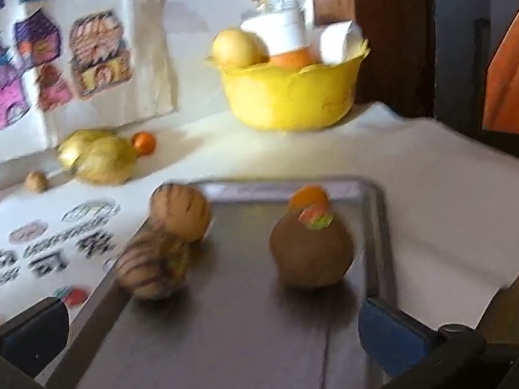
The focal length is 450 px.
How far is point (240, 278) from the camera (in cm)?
32.8
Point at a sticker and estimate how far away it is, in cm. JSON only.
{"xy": [99, 49], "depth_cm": 53.6}
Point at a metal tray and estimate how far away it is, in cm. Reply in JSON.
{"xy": [239, 350], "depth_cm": 26.6}
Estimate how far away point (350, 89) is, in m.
0.533
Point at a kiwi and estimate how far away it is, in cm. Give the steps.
Position in the image: (313, 246)
Edge pixels: (273, 257), (352, 238)
Apparent size = √((352 − 273)² + (257 − 238)²) = 81 px
Actual size ≈ 5.5 cm
Depth = focal length × actual size ÷ apparent size = 450 × 5.5 ÷ 81 = 30.6 cm
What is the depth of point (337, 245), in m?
0.282
